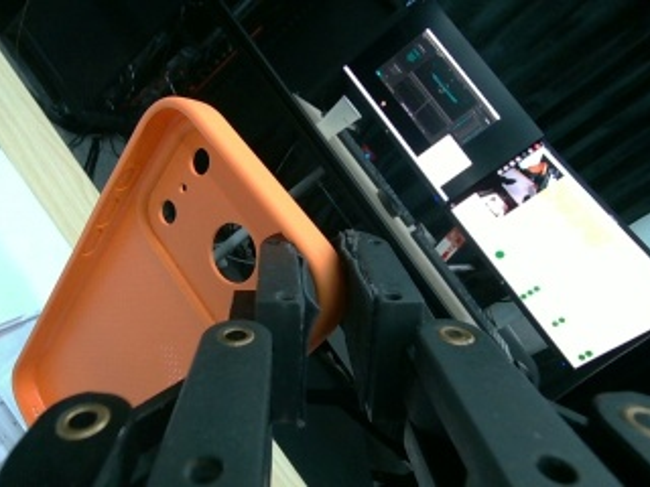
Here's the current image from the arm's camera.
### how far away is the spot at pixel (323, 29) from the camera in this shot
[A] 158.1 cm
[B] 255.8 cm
A

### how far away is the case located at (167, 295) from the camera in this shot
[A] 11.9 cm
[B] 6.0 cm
A

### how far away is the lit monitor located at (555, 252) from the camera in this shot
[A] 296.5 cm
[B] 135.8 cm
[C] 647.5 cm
B

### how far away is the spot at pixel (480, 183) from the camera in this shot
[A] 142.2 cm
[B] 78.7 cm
A

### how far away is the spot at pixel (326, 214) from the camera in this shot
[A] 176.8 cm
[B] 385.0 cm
A

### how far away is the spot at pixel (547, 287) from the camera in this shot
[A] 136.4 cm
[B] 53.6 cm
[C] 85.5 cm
A

